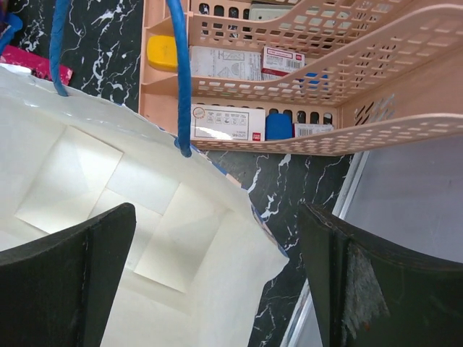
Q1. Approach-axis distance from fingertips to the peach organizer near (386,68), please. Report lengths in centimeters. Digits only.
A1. 20.7

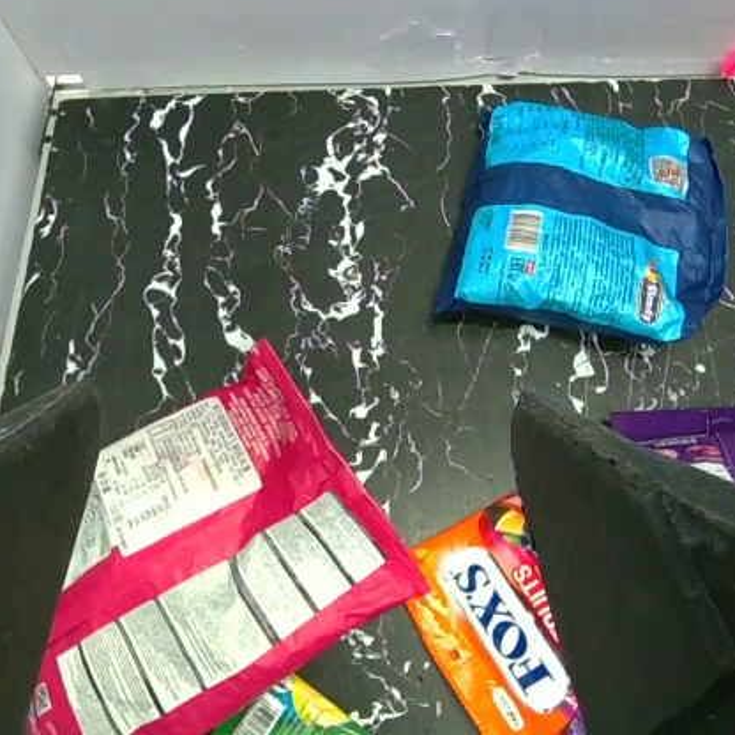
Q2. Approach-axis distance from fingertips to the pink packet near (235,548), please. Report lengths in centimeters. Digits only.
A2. 7.8

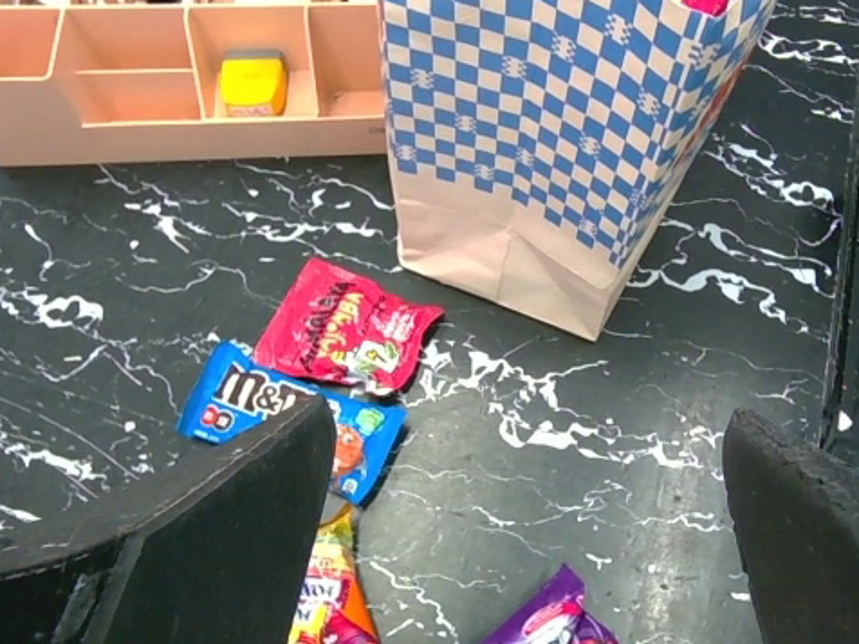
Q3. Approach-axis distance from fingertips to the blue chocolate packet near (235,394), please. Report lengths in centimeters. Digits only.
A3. 17.7

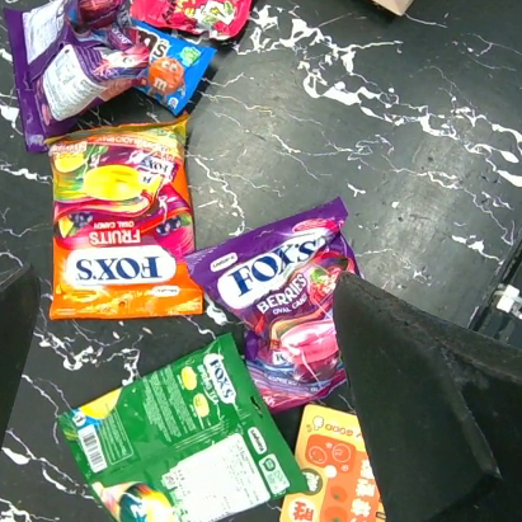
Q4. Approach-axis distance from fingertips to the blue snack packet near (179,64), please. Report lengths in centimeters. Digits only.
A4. 29.8

